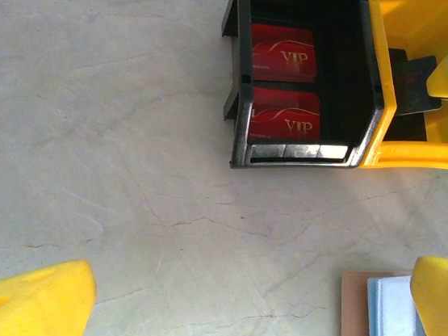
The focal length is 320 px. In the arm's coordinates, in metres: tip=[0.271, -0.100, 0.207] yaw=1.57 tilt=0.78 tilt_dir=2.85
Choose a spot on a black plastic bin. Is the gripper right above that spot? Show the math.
Black plastic bin: at (295, 152)
Going straight down, the gripper lands at: (190, 258)
Error right in the image ≈ 0.081 m
Error up in the image ≈ 0.086 m
Image right, in the arm's axes = (cos(yaw), sin(yaw)) = (cos(1.57), sin(1.57)) = (0.001, 1.000)
Image up, in the arm's axes = (-sin(yaw), cos(yaw)) = (-1.000, 0.001)
Move = error right · image right + error up · image up = 0.081 · (0.001, 1.000) + 0.086 · (-1.000, 0.001) = (-0.086, 0.081) m
New position = tip + move = (0.271, -0.100) + (-0.086, 0.081) = (0.185, -0.019) m
Distance to move = √((-0.086)² + 0.081²) = 0.118 m
Lined up (within 0.02 m)? 0.118 ≥ 0.02, so no
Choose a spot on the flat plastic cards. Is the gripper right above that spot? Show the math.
Flat plastic cards: at (286, 52)
Going straight down, the gripper lands at: (190, 258)
Error right in the image ≈ 0.088 m
Error up in the image ≈ 0.202 m
Image right, in the arm's axes = (cos(yaw), sin(yaw)) = (cos(1.57), sin(1.57)) = (0.001, 1.000)
Image up, in the arm's axes = (-sin(yaw), cos(yaw)) = (-1.000, 0.001)
Move = error right · image right + error up · image up = 0.088 · (0.001, 1.000) + 0.202 · (-1.000, 0.001) = (-0.202, 0.088) m
New position = tip + move = (0.271, -0.100) + (-0.202, 0.088) = (0.069, -0.012) m
Distance to move = √((-0.202)² + 0.088²) = 0.220 m
Lined up (within 0.02 m)? 0.220 ≥ 0.02, so no
